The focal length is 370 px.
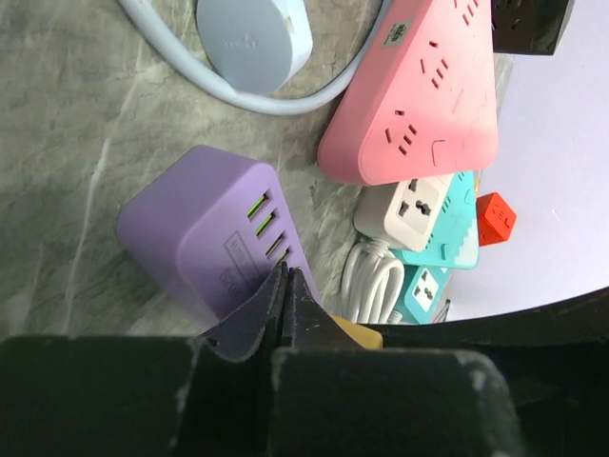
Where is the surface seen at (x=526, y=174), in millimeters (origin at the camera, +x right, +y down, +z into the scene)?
(414, -104, 683)

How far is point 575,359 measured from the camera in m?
0.106

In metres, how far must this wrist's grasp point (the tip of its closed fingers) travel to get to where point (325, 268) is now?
0.111

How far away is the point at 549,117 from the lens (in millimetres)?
649

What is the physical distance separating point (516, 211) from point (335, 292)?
573mm

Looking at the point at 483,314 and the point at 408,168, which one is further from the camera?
the point at 483,314

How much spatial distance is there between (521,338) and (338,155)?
0.362 ft

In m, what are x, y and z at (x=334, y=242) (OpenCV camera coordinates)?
(0.022, 0.008, 0.258)

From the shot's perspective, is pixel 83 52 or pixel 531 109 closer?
pixel 83 52

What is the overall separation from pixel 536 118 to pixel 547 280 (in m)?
0.301

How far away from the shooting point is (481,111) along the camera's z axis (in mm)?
230

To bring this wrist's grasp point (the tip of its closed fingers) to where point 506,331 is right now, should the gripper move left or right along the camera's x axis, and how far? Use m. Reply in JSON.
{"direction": "right", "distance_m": 0.075}

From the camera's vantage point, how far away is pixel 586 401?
10.0 centimetres

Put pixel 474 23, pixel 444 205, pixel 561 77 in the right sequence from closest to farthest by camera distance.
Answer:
pixel 474 23, pixel 444 205, pixel 561 77

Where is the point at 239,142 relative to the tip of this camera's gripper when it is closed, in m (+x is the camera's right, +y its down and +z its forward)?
(-0.021, -0.055, 0.006)

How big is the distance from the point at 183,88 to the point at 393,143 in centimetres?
10.6

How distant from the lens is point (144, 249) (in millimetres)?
116

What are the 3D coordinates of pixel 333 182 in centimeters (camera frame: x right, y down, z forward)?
(1.9, -3.0, 23.2)

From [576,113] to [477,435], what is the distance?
0.781 m

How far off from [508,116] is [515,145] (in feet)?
0.177

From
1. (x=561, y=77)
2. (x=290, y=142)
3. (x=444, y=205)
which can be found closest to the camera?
(x=290, y=142)

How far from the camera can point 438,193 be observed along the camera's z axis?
10.66 inches

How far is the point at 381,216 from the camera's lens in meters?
0.248

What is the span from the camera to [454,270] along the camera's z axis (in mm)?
797

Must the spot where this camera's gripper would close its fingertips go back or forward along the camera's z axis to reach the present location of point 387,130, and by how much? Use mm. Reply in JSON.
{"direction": "forward", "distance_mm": 35}

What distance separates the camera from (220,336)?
79mm

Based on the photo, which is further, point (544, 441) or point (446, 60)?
point (446, 60)
